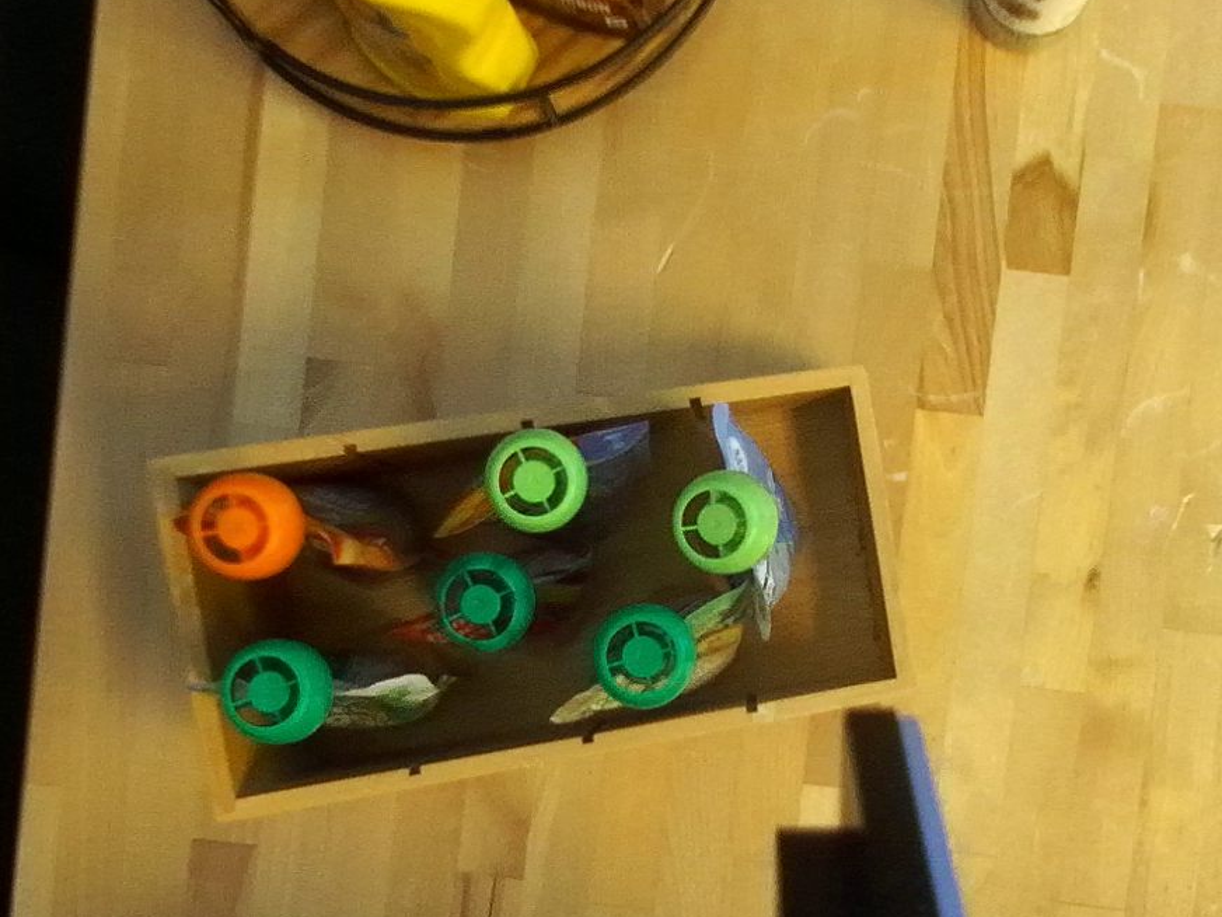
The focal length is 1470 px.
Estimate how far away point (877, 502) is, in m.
0.559
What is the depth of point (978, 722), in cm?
61.8
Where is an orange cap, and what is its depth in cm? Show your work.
Pixel: (247, 529)
Edge pixels: (199, 491), (291, 560)
Size in the image = √((291 − 199)² + (560 − 491)²) = 115 px
Real size ≈ 3.4 cm
Depth = focal length × real size ÷ size in the image = 1470 × 3.4 ÷ 115 = 43.5 cm
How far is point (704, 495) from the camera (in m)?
0.462
